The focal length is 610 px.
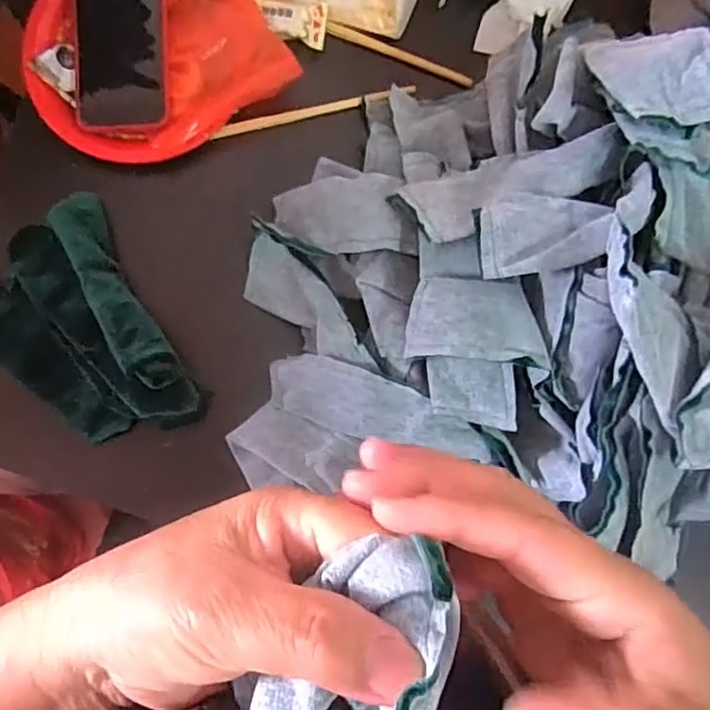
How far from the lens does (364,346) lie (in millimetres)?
418

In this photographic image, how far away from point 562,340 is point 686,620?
0.22 meters

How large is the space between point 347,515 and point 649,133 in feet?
0.90

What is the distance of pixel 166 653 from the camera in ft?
0.55

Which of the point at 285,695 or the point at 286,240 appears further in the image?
the point at 286,240

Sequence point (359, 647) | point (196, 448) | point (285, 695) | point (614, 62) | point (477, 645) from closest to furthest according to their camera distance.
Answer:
point (359, 647), point (285, 695), point (477, 645), point (614, 62), point (196, 448)

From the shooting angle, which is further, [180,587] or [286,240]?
[286,240]

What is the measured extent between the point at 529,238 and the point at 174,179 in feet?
0.85

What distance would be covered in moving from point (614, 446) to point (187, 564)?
287 millimetres

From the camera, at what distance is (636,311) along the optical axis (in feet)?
1.07

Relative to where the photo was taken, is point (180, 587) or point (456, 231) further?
point (456, 231)

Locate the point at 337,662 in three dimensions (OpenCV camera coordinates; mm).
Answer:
(-5, 80, 157)

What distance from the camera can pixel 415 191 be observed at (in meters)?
0.39

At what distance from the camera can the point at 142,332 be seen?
15.61 inches

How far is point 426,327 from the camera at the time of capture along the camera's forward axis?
378 millimetres

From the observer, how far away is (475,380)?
397 mm

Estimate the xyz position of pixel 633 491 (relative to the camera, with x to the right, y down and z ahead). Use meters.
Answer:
(0.162, 0.083, 0.394)

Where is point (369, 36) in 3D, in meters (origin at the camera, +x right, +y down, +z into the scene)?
(0.007, -0.240, 0.484)

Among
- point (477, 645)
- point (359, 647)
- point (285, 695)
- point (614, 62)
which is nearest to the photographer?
point (359, 647)

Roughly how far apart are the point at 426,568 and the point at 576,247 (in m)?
0.24

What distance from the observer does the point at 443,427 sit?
41.9 cm

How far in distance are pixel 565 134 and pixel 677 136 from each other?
0.07 metres

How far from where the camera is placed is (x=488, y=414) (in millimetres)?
403
